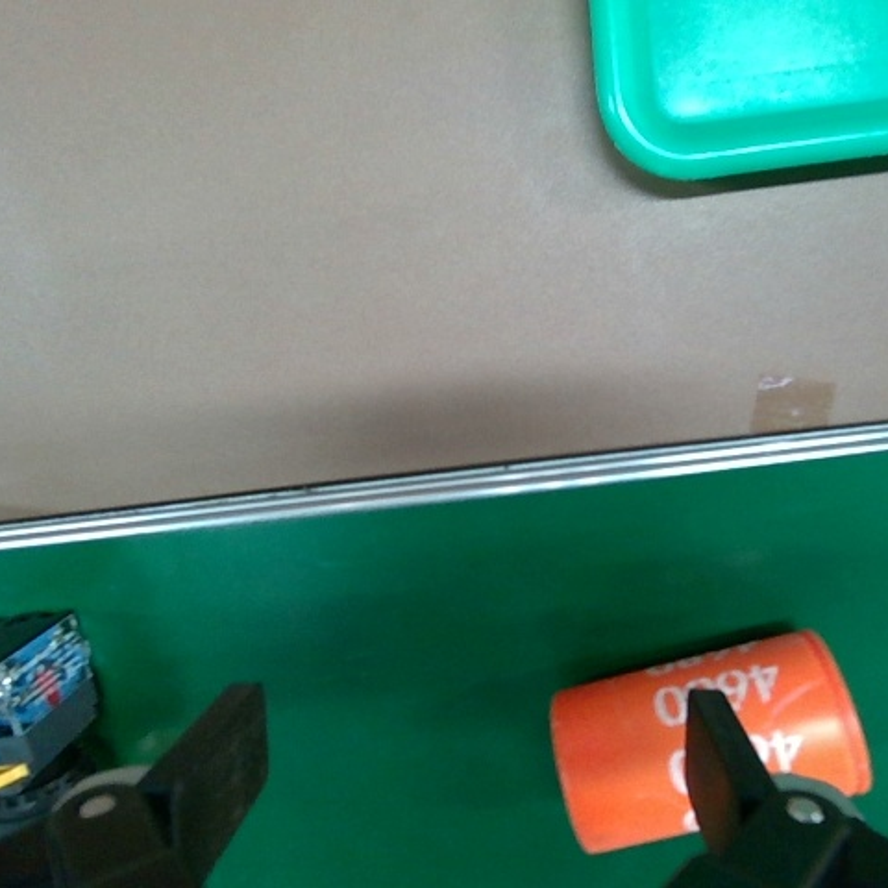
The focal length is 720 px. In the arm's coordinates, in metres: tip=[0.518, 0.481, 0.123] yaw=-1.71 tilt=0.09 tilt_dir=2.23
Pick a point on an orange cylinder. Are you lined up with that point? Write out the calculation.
Orange cylinder: at (618, 729)
Spot straight below the gripper: (505, 605)
Error right in the picture ≈ 0.034 m
Error up in the picture ≈ -0.024 m
Picture right, in the arm's axes = (cos(yaw), sin(yaw)) = (cos(-1.71), sin(-1.71)) = (-0.139, -0.990)
Picture up, in the arm's axes = (-sin(yaw), cos(yaw)) = (0.990, -0.139)
Move = error right * picture right + error up * picture up = 0.034 * (-0.139, -0.990) + (-0.024) * (0.990, -0.139) = (-0.028, -0.030) m
New position = tip + move = (0.518, 0.481) + (-0.028, -0.030) = (0.490, 0.451) m
Length of the move = sqrt((-0.028)^2 + (-0.030)^2) = 0.041 m
Lined up (within 0.02 m)? 0.041 >= 0.02, so no
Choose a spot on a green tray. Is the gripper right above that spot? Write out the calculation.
Green tray: at (713, 87)
Spot straight below the gripper: (505, 605)
Error right in the picture ≈ 0.072 m
Error up in the picture ≈ 0.167 m
Picture right, in the arm's axes = (cos(yaw), sin(yaw)) = (cos(-1.71), sin(-1.71)) = (-0.139, -0.990)
Picture up, in the arm's axes = (-sin(yaw), cos(yaw)) = (0.990, -0.139)
Move = error right * picture right + error up * picture up = 0.072 * (-0.139, -0.990) + 0.167 * (0.990, -0.139) = (0.155, -0.094) m
New position = tip + move = (0.518, 0.481) + (0.155, -0.094) = (0.673, 0.387) m
Length of the move = sqrt(0.155^2 + (-0.094)^2) = 0.181 m
Lined up (within 0.02 m)? 0.181 >= 0.02, so no
